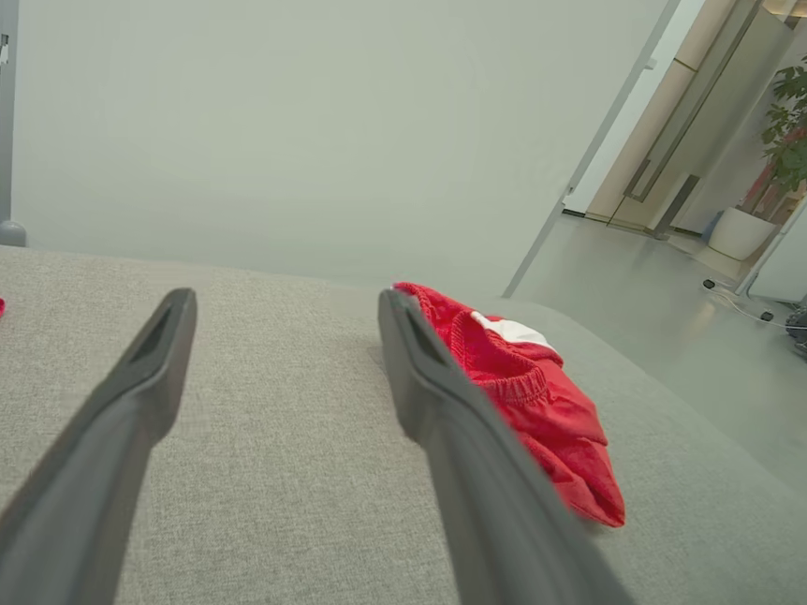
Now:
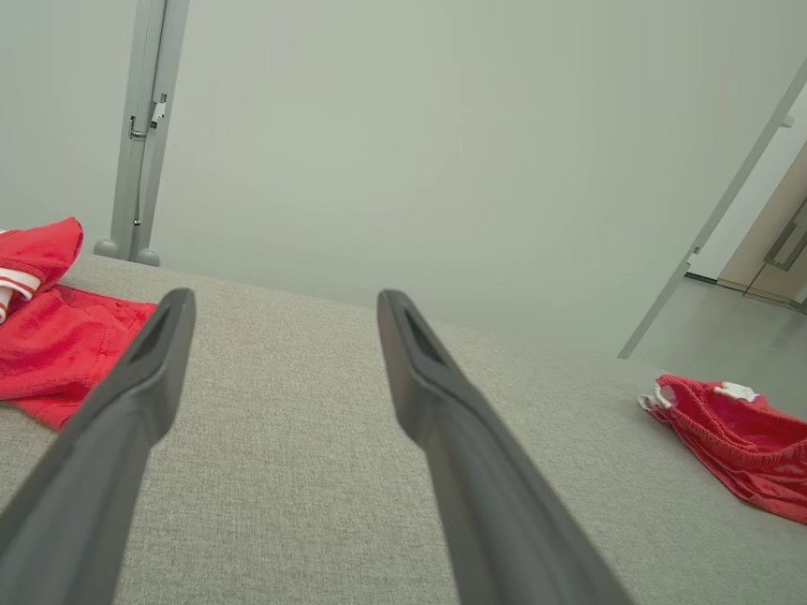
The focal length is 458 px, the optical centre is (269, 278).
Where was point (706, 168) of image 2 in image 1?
[578, 111]
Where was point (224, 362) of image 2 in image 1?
[77, 361]
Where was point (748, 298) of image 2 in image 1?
[610, 228]
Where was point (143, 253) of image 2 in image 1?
[5, 226]
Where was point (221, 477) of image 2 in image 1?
hidden
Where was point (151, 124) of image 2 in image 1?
out of view
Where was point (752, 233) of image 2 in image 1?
[612, 170]
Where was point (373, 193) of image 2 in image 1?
[262, 146]
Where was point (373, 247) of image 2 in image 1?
[266, 204]
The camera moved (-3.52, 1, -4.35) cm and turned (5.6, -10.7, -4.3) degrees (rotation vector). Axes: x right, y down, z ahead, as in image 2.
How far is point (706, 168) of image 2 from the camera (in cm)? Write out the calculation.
In image 1: (578, 111)
Lens distortion: too large to triangulate
Depth ~ 71.5 cm
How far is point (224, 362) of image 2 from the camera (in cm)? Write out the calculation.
In image 1: (77, 361)
Lens distortion: small
Corrected for the turn = (77, 361) rotated by (-5.6, 10.7, 4.3) degrees = (161, 391)
Disparity in x = 161 - 224 = -63 px
Pixels from centre = 161 - 269 = -108 px
Depth = (focal length * move right - pixels from centre * move ahead) / disparity = (458 * (-3.52) - (-108) * (-4.35)) / (-63) = (-1612.16 - 469.8) / (-63) = -2081.96 / (-63) = 33.0 cm
